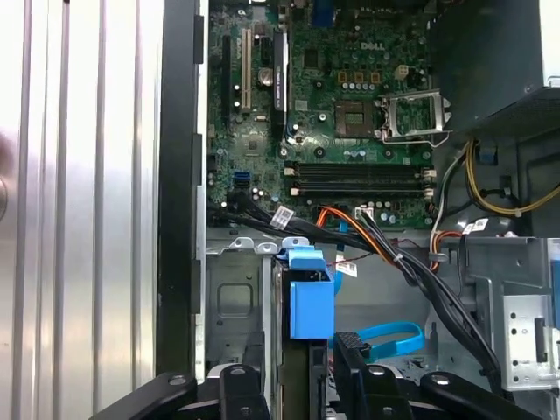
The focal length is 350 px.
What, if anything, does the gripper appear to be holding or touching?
a blue plastic piece
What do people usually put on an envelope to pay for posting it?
a postage stamp
Is the motherboard at x=350, y=96 less than 70 cm away from where the picture was taken? Format: JSON
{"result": true}
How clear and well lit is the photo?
It is fairly sharp and evenly lit, with bright reflections on the metal at the left.
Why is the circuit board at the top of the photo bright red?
It isn't red; it's green
Depth of the spot at x=232, y=306 from the viewer in centimeters? Format: JSON
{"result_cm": 36.7}
